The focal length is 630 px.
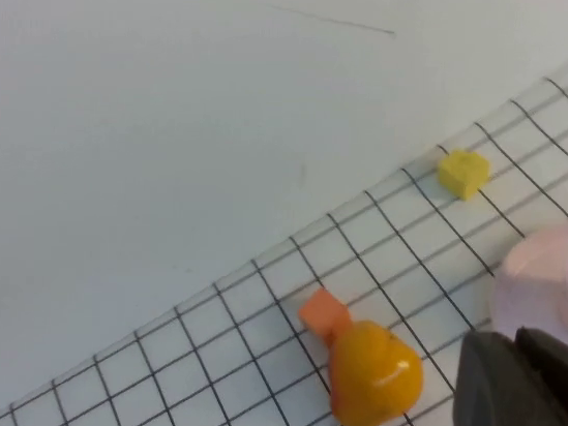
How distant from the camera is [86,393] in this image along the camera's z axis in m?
0.66

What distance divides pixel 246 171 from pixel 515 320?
0.946 feet

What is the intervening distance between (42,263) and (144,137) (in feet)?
0.48

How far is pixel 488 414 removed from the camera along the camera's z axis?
97 mm

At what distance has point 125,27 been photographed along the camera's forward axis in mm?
410

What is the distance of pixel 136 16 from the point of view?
0.41m

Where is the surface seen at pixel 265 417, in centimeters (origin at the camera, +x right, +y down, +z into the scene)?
(-1.8, 19.8, 61.1)

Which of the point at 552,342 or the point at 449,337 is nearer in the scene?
the point at 552,342

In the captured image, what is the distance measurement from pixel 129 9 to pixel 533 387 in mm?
373

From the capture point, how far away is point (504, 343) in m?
0.10

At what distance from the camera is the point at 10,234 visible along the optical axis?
492 mm

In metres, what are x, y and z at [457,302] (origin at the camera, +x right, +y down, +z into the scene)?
(0.176, 0.091, 0.644)

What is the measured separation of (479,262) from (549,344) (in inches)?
22.94

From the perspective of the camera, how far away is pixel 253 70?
0.50m

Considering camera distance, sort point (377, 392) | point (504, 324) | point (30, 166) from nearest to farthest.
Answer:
1. point (30, 166)
2. point (377, 392)
3. point (504, 324)

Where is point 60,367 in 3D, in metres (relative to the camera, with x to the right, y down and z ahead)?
(-0.234, 0.162, 0.658)

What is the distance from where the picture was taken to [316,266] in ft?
2.27

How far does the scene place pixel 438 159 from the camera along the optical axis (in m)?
0.74

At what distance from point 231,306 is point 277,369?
0.09 meters

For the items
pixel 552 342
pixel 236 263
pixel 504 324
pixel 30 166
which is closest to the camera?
pixel 552 342

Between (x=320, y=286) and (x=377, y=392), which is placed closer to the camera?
(x=377, y=392)

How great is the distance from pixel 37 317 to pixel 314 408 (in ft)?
0.90

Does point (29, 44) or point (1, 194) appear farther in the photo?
point (1, 194)
